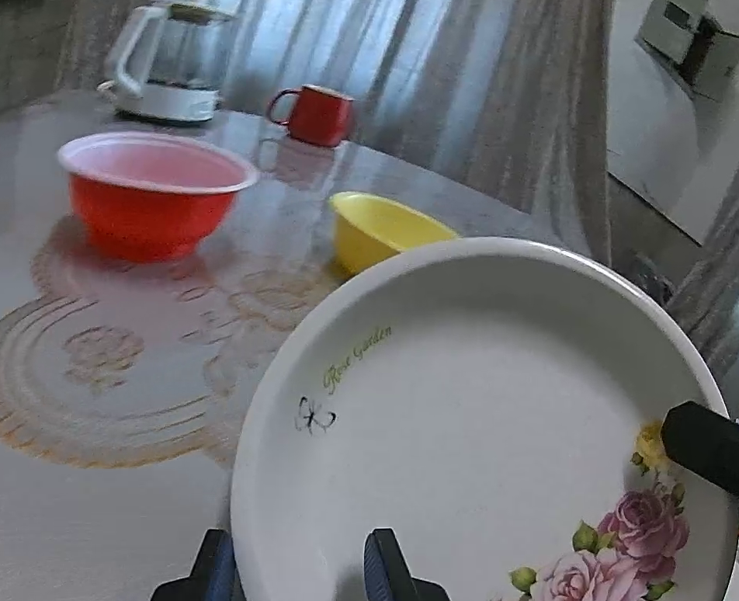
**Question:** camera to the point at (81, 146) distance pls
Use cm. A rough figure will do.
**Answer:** 25

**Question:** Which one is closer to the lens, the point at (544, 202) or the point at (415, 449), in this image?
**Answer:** point at (415, 449)

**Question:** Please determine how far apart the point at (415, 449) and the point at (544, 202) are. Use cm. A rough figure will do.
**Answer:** 198

